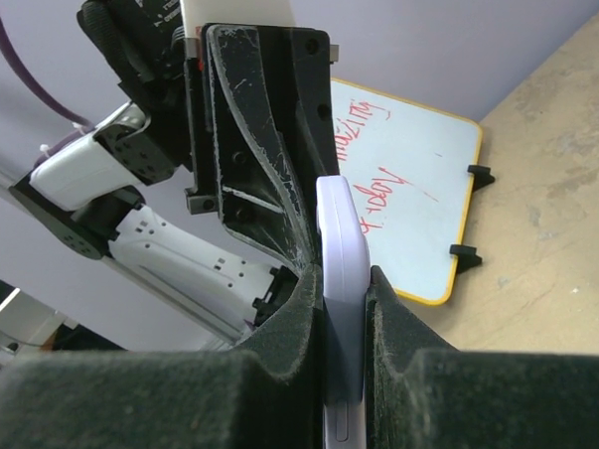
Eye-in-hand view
So which is further, the spot at pixel (98, 35) or the spot at pixel (207, 56)?
Answer:
the spot at pixel (98, 35)
How far do you reckon the spot at pixel (545, 214) is from the spot at pixel (440, 242)? Don't use digits.
Answer:
thirteen centimetres
the spot at pixel (576, 207) or the spot at pixel (387, 144) nearer to camera
Answer:
the spot at pixel (576, 207)
Which of the spot at pixel (440, 242) and the spot at pixel (303, 174) is at the greater distance from the camera?
Answer:
the spot at pixel (440, 242)
Work out how far the spot at pixel (545, 214) is from the camera's viewpoint. Don't use digits.
Answer:
forty-seven centimetres
